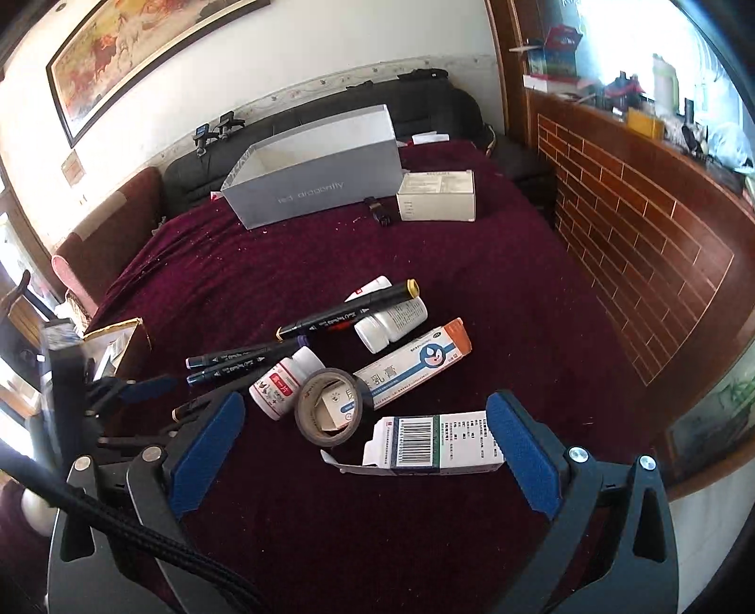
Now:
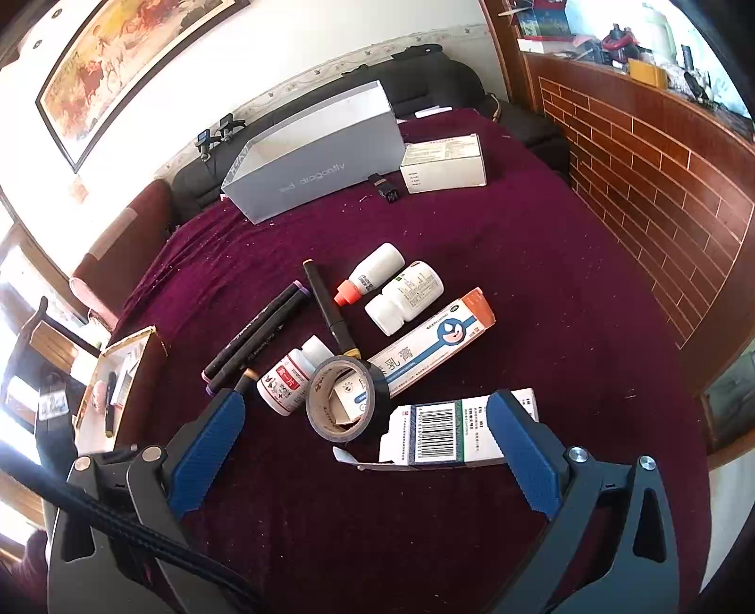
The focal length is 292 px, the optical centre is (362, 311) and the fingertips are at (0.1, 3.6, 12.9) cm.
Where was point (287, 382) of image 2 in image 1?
[281, 389]
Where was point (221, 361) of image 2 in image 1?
[211, 361]
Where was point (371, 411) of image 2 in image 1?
[358, 420]
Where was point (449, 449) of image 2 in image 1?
[427, 457]
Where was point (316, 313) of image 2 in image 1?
[307, 326]
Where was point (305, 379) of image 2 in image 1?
[298, 386]
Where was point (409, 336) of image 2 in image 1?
[393, 356]
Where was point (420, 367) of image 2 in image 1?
[402, 385]
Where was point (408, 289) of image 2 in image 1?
[396, 313]
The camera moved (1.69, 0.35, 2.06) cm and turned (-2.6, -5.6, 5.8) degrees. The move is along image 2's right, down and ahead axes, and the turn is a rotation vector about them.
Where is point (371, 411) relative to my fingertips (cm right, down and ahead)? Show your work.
Match in image 1: (358, 420)
Lens distortion: small
Corrected for the turn = (358, 420) rotated by (2.6, 5.6, -5.8) degrees = (397, 404)
Disparity in x = 397 - 371 = 26 px
Pixels from centre = 397 - 362 = 35 px
Depth = (focal length * move right - pixels from centre * move ahead) / disparity = (292 * 1.69 - 35 * 2.06) / 26 = (493.48 - 72.1) / 26 = 421.38 / 26 = 16.2 cm
Right of the camera ~ 0.5 cm
Down from the camera ~ 5.8 cm
Offset = (right, down, depth) - fingertips = (0.5, 5.8, 16.2) - (0.1, 3.6, 12.9) = (0.4, 2.2, 3.3) cm
Between the fingers? no
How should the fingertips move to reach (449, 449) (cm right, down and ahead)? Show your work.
Match in image 1: (427, 457)
Lens distortion: noticeable, but triangulation still works here
Corrected for the turn = (427, 457) rotated by (2.6, 5.6, -5.8) degrees = (470, 436)
Disparity in x = 470 - 449 = 21 px
Pixels from centre = 470 - 362 = 108 px
Depth = (focal length * move right - pixels from centre * move ahead) / disparity = (292 * 1.69 - 108 * 2.06) / 21 = (493.48 - 222.48) / 21 = 271 / 21 = 12.9 cm
Right of the camera ~ 4.3 cm
Down from the camera ~ 6.9 cm
Offset = (right, down, depth) - fingertips = (4.3, 6.9, 12.9) - (0.1, 3.6, 12.9) = (4.2, 3.3, 0.0) cm
Between the fingers? no
